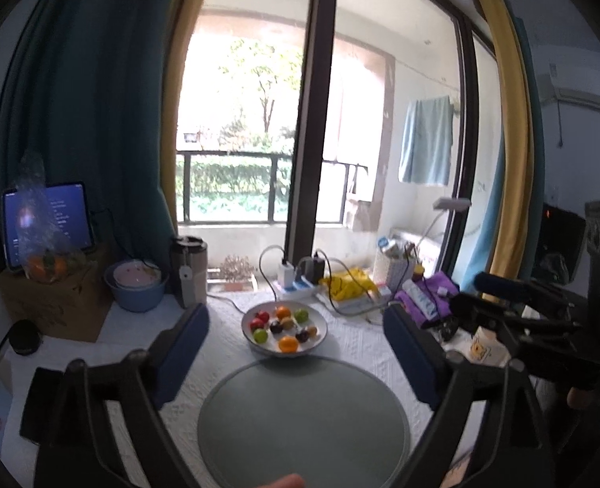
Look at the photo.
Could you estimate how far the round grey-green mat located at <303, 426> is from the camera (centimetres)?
Approximately 28.2 centimetres

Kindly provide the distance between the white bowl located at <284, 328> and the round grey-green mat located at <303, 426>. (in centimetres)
Approximately 23.5 centimetres

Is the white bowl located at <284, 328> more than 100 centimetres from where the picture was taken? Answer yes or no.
No

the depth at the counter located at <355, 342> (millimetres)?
Approximately 483 millimetres

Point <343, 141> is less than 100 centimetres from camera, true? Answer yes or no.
No

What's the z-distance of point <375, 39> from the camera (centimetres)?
Approximately 144.5 centimetres

